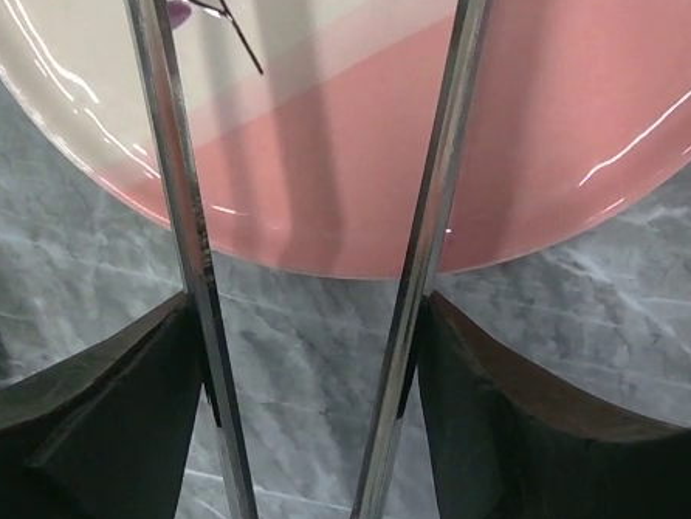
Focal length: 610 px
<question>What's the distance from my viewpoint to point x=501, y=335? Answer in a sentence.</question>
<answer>That's 17.7 cm.</answer>
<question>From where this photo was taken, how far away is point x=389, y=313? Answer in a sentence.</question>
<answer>The camera is 18.1 cm from point x=389, y=313.</answer>
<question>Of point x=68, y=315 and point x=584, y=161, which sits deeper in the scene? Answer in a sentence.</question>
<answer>Point x=68, y=315 is the farther one.</answer>
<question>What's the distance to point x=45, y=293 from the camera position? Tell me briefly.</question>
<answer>Depth: 19.9 cm.</answer>
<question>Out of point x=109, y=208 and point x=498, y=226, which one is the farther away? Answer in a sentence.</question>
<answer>The farther one is point x=109, y=208.</answer>
